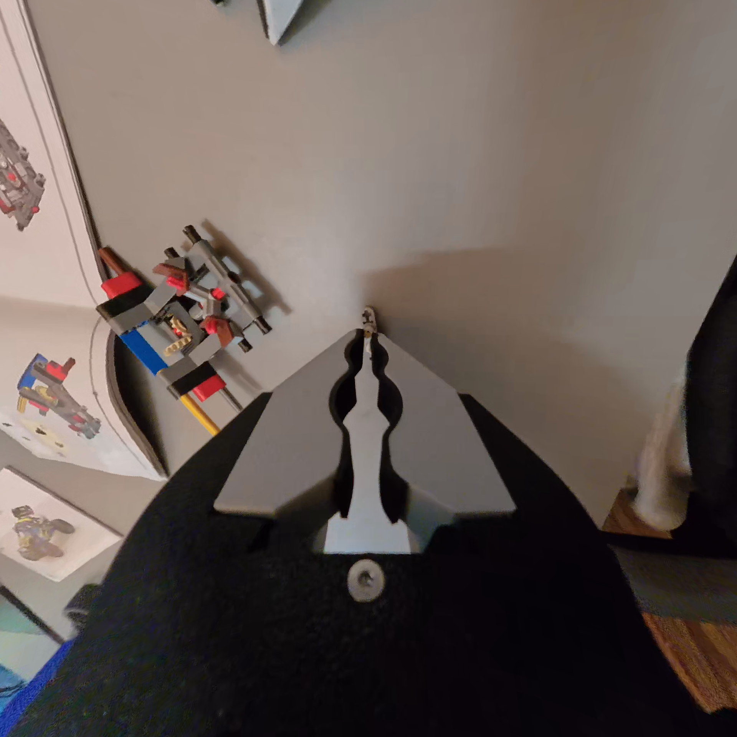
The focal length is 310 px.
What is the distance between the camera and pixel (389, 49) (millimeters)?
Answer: 109 millimeters
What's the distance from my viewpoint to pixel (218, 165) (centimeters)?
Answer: 13.1 centimeters
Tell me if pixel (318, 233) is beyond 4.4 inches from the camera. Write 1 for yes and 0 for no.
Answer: 1
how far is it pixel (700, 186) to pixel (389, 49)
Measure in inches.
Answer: 5.0 inches
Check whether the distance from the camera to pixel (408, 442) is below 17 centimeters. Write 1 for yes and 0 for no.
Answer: 1
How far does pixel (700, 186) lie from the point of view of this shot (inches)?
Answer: 4.7 inches
